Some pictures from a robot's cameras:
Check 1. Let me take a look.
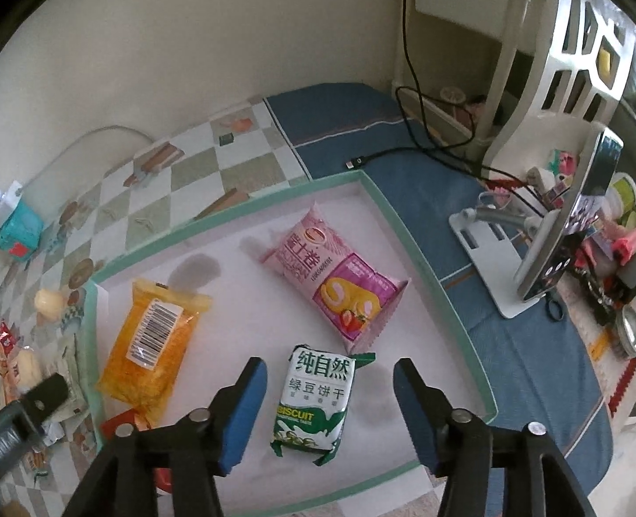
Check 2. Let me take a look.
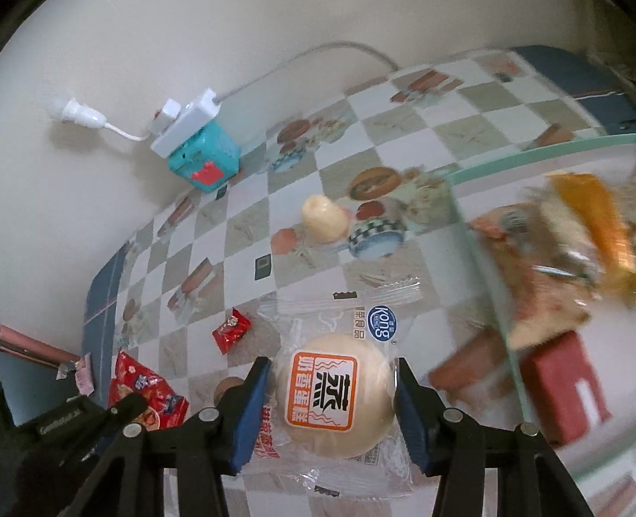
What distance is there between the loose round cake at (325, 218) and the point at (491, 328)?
It comes to 15.2 centimeters.
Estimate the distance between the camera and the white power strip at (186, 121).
Close to 28.7 centimeters.
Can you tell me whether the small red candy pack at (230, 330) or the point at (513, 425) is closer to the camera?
Closer: the point at (513, 425)
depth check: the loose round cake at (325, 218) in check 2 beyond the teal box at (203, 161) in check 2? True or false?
false
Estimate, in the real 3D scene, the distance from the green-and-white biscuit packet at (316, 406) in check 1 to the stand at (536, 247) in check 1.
The distance is about 18.5 centimeters.
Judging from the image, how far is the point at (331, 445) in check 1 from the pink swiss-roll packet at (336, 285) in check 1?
Roughly 9.9 centimeters.
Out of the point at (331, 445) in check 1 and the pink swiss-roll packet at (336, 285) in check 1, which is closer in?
Closer: the point at (331, 445) in check 1
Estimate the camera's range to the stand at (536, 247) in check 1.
14.7 centimeters, roughly.
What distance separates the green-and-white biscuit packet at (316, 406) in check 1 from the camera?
Roughly 14.2 centimeters from the viewpoint.
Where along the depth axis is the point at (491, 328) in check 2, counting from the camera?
Roughly 15.2 centimeters from the viewpoint.
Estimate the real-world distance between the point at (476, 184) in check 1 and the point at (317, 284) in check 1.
It's about 22.8 centimeters.
